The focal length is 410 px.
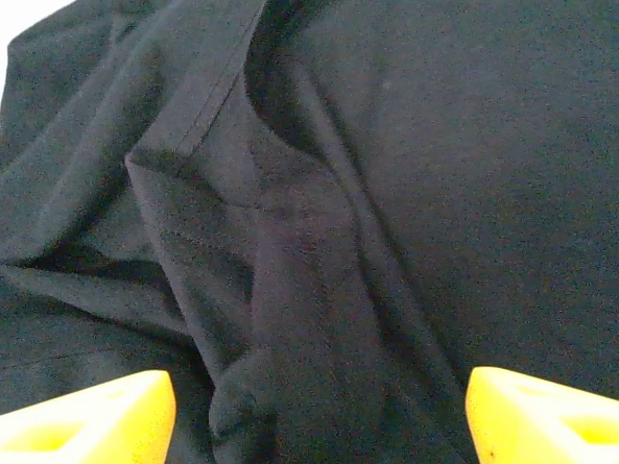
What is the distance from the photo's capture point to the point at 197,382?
6.50 inches

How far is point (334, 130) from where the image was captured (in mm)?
153

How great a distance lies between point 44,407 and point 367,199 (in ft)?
0.367

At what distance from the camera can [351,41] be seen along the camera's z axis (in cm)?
15.0

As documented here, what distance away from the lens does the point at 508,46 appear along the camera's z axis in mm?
141

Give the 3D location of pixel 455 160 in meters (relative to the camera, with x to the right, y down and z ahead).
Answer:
(0.051, -0.025, 0.142)

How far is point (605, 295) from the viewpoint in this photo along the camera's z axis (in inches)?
4.96

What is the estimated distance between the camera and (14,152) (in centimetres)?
23.3

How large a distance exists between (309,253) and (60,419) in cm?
9.3

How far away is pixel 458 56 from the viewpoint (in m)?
0.144

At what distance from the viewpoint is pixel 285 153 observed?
0.154 metres

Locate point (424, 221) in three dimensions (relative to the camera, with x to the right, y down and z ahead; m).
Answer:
(0.040, -0.004, 0.144)

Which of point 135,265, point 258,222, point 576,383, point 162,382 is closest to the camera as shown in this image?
point 162,382

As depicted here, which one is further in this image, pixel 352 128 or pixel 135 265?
pixel 135 265

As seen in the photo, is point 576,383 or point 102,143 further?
point 102,143

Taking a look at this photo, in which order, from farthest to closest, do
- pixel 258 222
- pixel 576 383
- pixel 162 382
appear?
pixel 258 222
pixel 576 383
pixel 162 382

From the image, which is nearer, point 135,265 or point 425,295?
point 425,295

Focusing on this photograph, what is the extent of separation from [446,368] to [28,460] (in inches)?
4.65

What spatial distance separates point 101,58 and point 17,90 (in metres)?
0.061

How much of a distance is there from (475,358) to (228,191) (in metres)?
0.112

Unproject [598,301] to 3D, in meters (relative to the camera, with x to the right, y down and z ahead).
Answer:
(0.091, 0.022, 0.126)

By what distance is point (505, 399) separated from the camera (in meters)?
0.075
